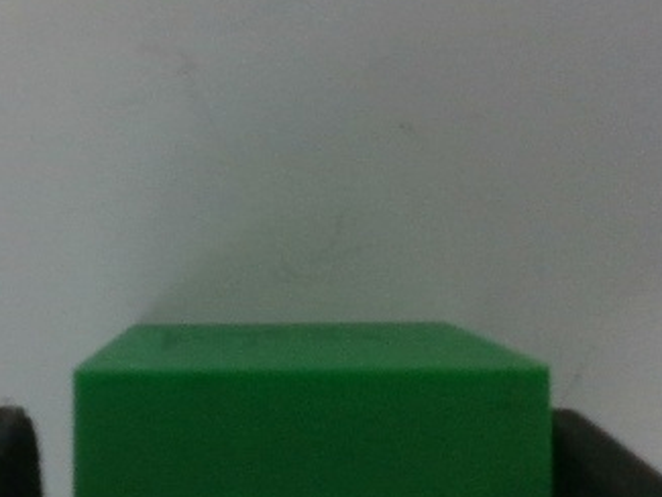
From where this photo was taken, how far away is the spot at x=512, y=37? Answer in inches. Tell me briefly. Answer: About 6.0 inches.
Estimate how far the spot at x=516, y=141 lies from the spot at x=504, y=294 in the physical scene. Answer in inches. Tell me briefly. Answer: Close to 1.0 inches.
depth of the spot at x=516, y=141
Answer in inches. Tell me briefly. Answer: 6.0 inches, roughly.
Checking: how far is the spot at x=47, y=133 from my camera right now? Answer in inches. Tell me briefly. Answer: 5.6 inches from the camera.
